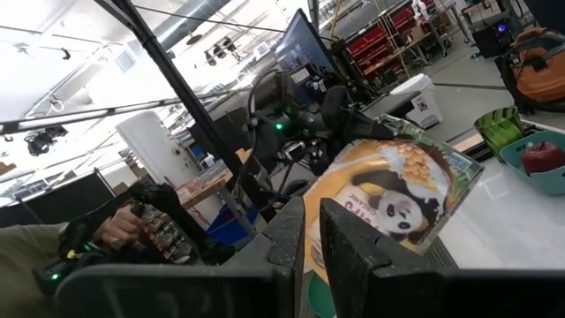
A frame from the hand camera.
- The surface at (507, 74) vs the surface at (24, 162): is the first one nearer the camera?
(A) Yes
(B) No
- A
- Tell me how far into the scene the surface at (166, 31) sits, measured from the camera.
(A) 1.93 metres
(B) 2.95 metres
(C) 4.50 metres
- C
- Depth estimate for the surface at (198, 212), please.
(A) 4.34 metres
(B) 6.30 metres
- A
- Where along the depth axis is the surface at (541, 88), counting from the camera?
(A) 1.15 metres
(B) 3.00 metres
(C) 0.71 metres
(D) 1.86 metres
- B
- What depth does the camera see the surface at (72, 131) at?
(A) 9.28 metres
(B) 18.58 metres
(C) 4.63 metres
- C
- depth from camera for the surface at (365, 305)
(A) 0.20 metres
(B) 0.04 metres
(C) 0.12 metres
(D) 0.07 metres
- D
